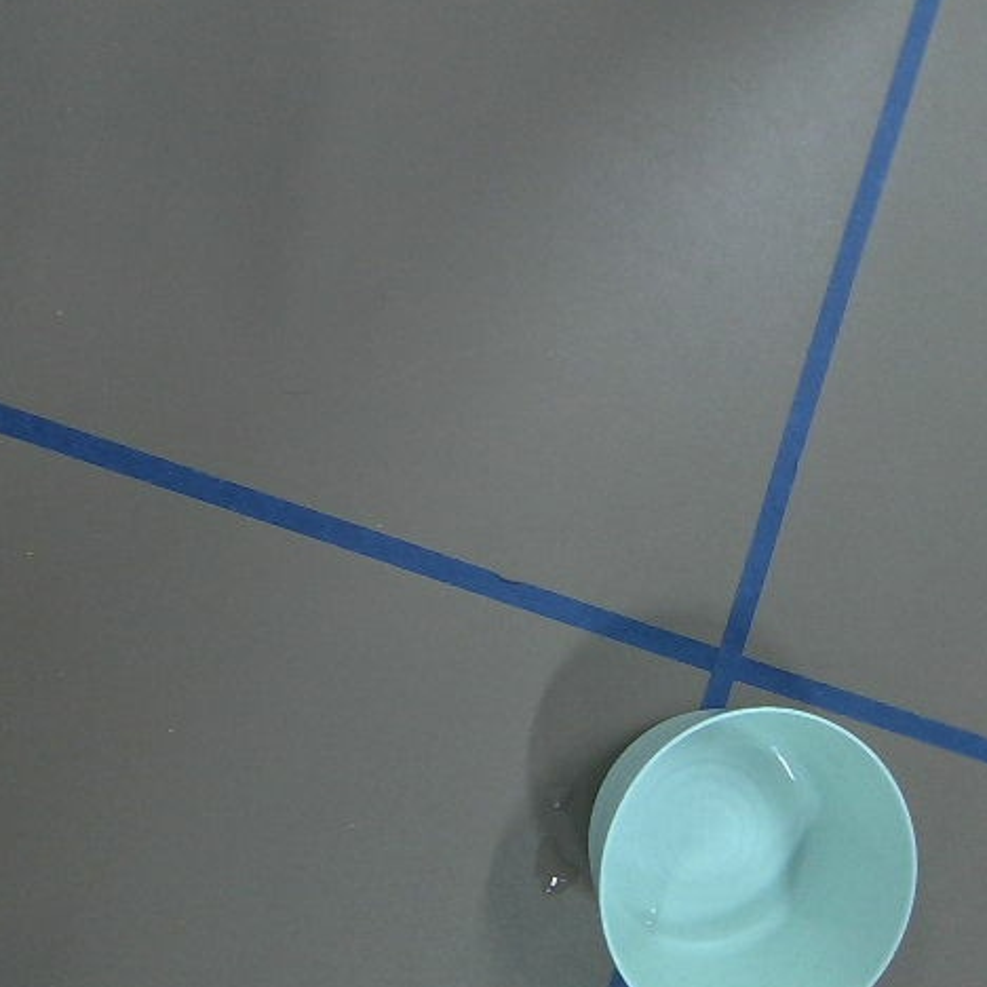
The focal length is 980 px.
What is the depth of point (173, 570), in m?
0.356
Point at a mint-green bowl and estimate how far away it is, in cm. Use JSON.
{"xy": [756, 859], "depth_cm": 38.2}
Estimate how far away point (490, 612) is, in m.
0.373
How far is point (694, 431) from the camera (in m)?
0.383
